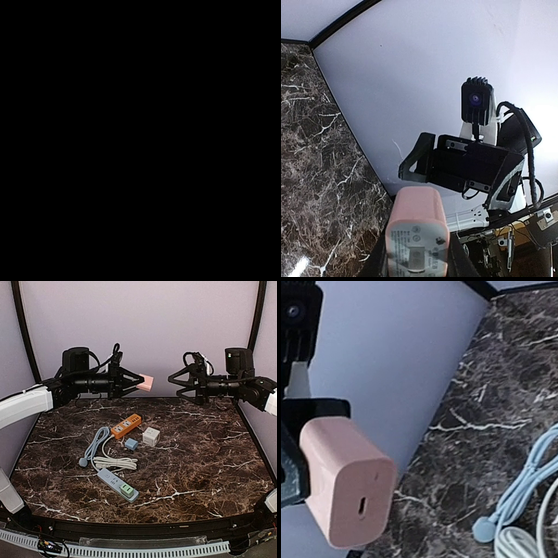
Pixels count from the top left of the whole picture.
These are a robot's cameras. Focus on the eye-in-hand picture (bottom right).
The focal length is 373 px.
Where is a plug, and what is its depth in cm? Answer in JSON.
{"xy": [345, 483], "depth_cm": 13.7}
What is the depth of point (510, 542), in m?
0.465
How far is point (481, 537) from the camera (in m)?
0.530
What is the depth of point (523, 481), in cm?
49.0
